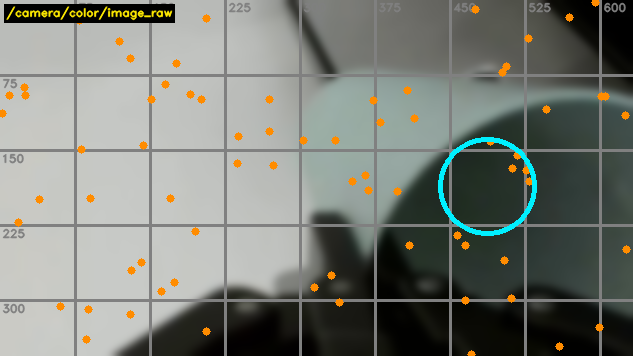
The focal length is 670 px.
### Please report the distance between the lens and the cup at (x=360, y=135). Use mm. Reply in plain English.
Looks like 184 mm.

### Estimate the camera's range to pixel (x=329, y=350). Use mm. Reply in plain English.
Looks like 100 mm.

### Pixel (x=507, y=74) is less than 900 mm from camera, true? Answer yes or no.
yes

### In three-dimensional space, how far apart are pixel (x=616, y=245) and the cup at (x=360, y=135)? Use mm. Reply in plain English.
Just about 74 mm.

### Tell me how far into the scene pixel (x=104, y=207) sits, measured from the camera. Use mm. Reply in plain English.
That's 606 mm.

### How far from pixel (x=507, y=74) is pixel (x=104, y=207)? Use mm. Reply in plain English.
The distance is about 362 mm.

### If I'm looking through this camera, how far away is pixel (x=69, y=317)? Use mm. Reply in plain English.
I'd estimate 540 mm.

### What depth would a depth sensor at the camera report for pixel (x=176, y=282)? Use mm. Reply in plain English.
Pixel (x=176, y=282) sits about 545 mm away.

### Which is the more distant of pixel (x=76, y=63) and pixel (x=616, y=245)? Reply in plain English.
Pixel (x=76, y=63) lies farther out.

